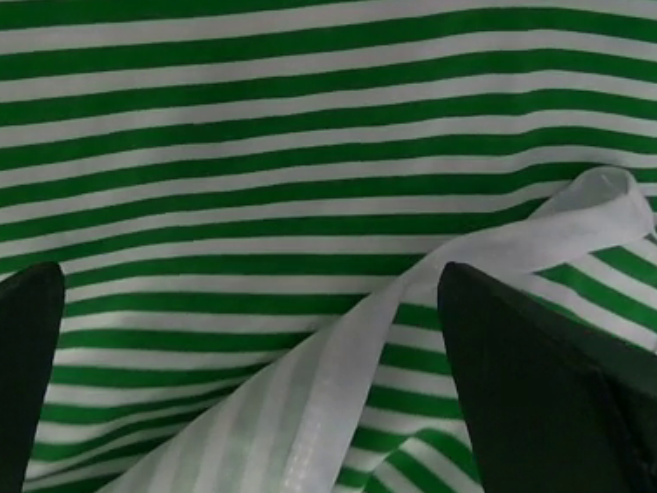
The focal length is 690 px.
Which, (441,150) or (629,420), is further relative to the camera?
(441,150)

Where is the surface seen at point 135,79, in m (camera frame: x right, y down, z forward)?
(-0.038, -0.033, 0.130)

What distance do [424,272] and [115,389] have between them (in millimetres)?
77

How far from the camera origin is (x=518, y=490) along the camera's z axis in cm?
11.5

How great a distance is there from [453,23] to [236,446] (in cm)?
10.3

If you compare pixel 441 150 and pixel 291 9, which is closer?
pixel 291 9

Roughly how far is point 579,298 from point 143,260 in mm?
102

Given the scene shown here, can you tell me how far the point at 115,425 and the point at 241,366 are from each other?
3.3 cm

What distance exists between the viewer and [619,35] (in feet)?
0.50

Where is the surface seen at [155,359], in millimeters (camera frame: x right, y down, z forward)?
(-41, 26, 159)

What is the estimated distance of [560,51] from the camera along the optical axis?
0.504 feet

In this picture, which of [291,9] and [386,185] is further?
[386,185]

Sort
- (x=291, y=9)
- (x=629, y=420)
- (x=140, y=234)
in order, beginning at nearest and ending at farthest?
(x=629, y=420) < (x=291, y=9) < (x=140, y=234)

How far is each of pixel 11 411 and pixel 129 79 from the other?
0.07m

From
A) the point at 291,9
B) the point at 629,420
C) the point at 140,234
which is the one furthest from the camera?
the point at 140,234

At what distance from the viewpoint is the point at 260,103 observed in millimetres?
141

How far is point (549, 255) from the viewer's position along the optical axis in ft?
0.53

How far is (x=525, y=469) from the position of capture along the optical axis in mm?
111

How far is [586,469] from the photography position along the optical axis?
92 millimetres

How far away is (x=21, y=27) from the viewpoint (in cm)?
12.0

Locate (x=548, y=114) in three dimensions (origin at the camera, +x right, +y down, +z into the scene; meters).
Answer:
(0.050, -0.031, 0.161)

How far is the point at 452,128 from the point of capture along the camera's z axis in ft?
0.51

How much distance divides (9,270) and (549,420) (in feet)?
0.37
